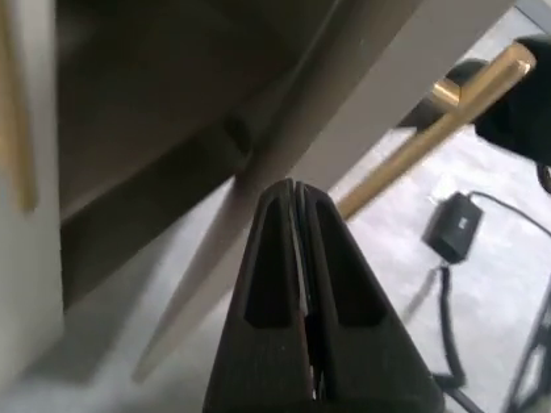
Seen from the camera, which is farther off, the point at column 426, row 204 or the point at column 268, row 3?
The point at column 426, row 204
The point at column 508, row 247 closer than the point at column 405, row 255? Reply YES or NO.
NO
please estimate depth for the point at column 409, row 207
117 cm
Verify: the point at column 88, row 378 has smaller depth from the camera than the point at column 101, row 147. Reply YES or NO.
NO
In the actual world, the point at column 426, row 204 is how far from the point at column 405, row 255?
20 cm
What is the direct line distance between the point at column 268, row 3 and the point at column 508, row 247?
106 cm
